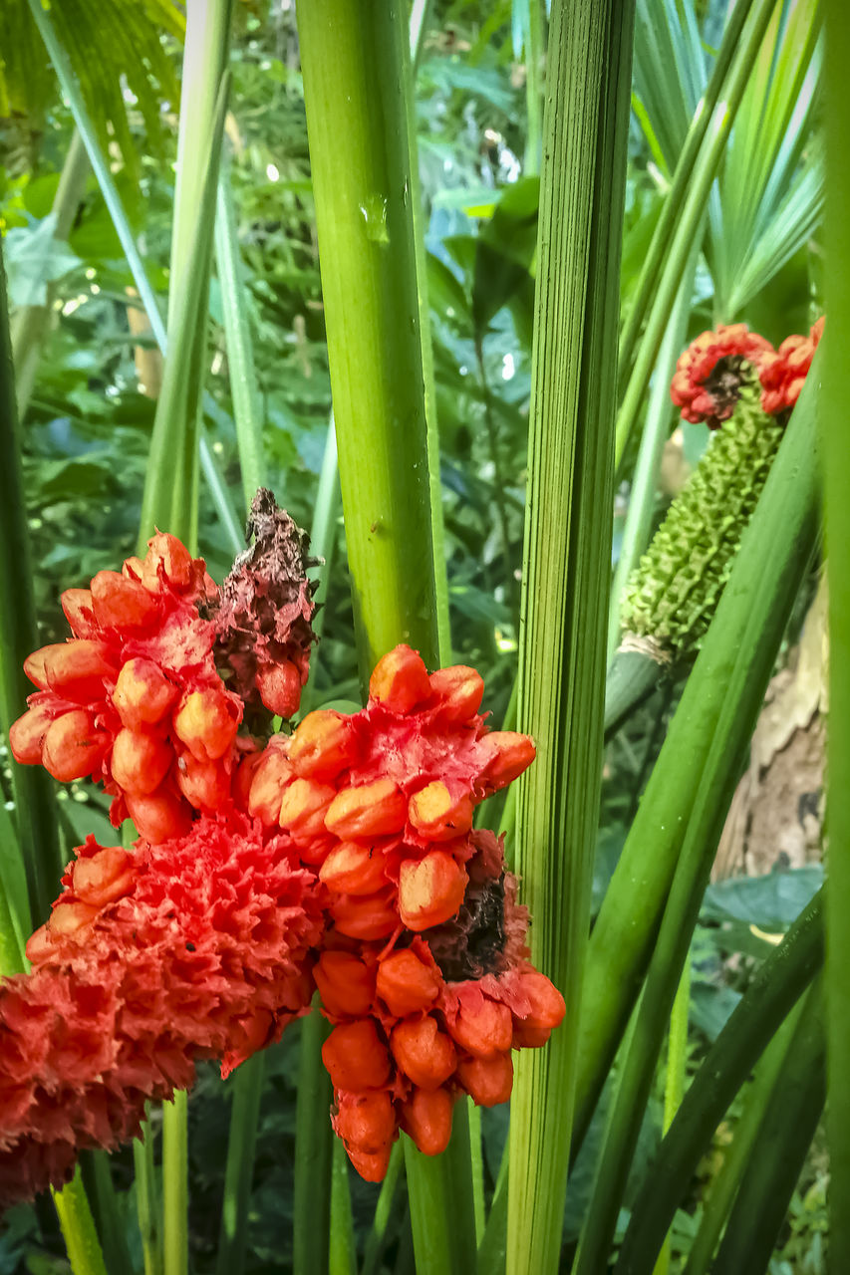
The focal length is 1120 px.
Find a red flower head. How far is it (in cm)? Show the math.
Pixel: (169, 676)
Edge pixels: (65, 781), (300, 533)
Apparent span = √((300 − 65)² + (781 − 533)²) = 342 px
Real span ≈ 9.0 cm
Depth = focal length × real span / apparent span = 1120 × 9.0 / 342 = 29.5 cm
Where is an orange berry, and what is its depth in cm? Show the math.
Pixel: (72, 668)
Edge pixels: (24, 668), (110, 669)
Apparent span = √((110 − 24)² + (669 − 668)²) = 86 px
Real span ≈ 2.3 cm
Depth = focal length × real span / apparent span = 1120 × 2.3 / 86 = 30.0 cm
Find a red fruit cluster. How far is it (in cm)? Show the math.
Pixel: (431, 1019)
Edge pixels: (348, 1151), (513, 882)
Apparent span = √((513 − 348)² + (1151 − 882)²) = 316 px
Real span ≈ 8.1 cm
Depth = focal length × real span / apparent span = 1120 × 8.1 / 316 = 28.7 cm
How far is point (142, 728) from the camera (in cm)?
29.0
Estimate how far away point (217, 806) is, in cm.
29.2
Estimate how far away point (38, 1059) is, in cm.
22.7
